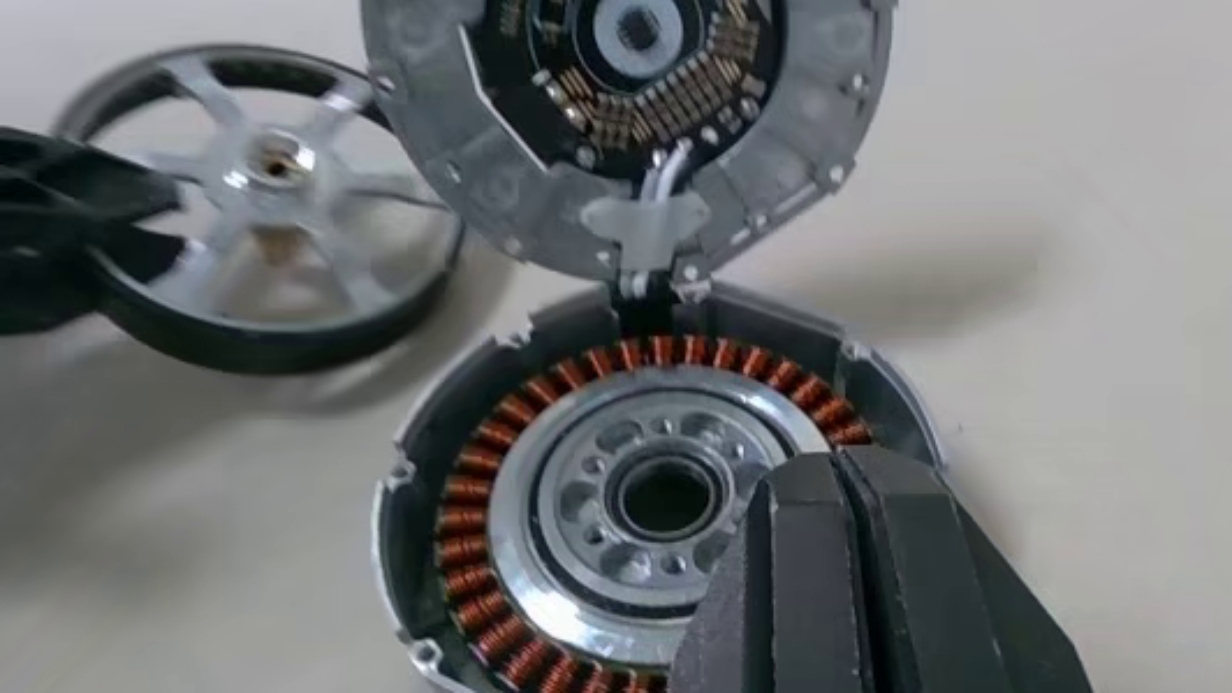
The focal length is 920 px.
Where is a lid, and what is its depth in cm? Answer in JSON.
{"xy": [631, 22], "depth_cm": 16.1}
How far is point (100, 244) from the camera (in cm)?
16.9
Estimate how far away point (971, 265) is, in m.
0.227
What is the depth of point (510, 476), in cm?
15.8
